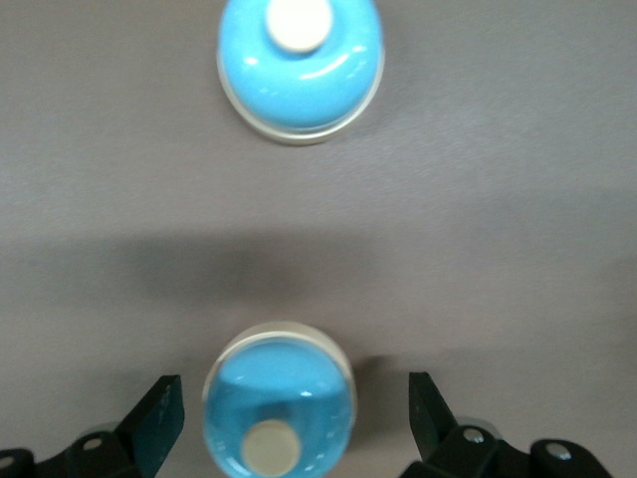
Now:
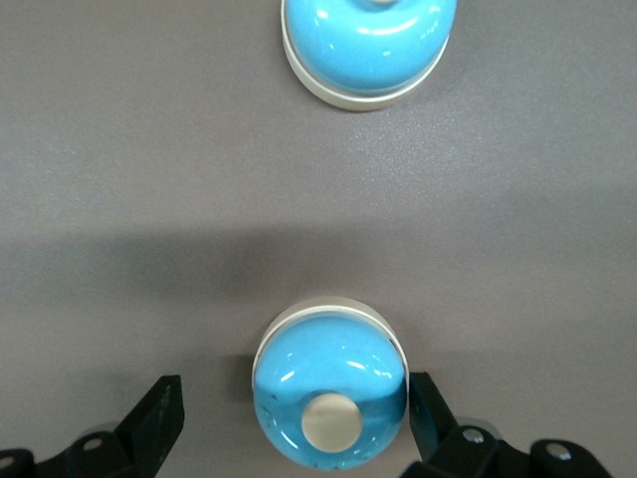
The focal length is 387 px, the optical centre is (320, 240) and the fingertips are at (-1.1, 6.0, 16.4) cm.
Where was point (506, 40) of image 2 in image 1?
[439, 77]
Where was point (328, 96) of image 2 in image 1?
[268, 133]
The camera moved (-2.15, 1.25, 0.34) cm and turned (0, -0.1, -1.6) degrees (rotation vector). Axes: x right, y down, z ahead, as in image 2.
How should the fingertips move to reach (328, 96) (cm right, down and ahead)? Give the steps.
Same point in image 1: (268, 133)
Lens distortion: small
With the camera's turn undone = (268, 133) rotated by (0, 0.1, 1.6) degrees = (272, 132)
Disparity in x = 272 − 328 = -56 px
Pixels from centre = 272 − 320 = -48 px
Depth = (focal length × move right − pixels from centre × move ahead) ÷ disparity = (387 × (-2.15) − (-48) × 0.34) ÷ (-56) = (-832.05 − (-16.32)) ÷ (-56) = -815.73 ÷ (-56) = 14.6 cm
Right of the camera = (x − centre x) × depth ÷ focal length = (328 − 320) × 14.6 ÷ 387 = 0.3 cm
Down from the camera = (y − centre y) × depth ÷ focal length = (96 − 240) × 14.6 ÷ 387 = -5.4 cm
Offset = (right, down, depth) − fingertips = (0.3, -5.4, 14.6) − (-1.1, 6.0, 16.4) = (1.4, -11.4, -1.8) cm
Would the fingertips close on that exact spot? no
